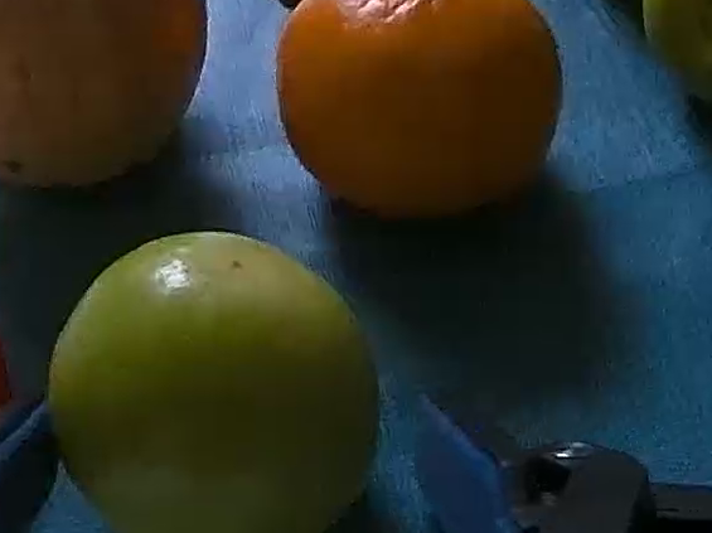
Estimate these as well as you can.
If depth keying removed only the more distant of the green apple at pixel (214, 383) and the wrinkled brown apple at pixel (47, 25), would the wrinkled brown apple at pixel (47, 25) stay in the picture?
No.
Which side of the green apple at pixel (214, 383) is the inner side, facing the wrinkled brown apple at pixel (47, 25), in the image, left or right?
Left.
To centre the green apple at pixel (214, 383) by trimming the frame, which side should I trim, left or right?
Right.
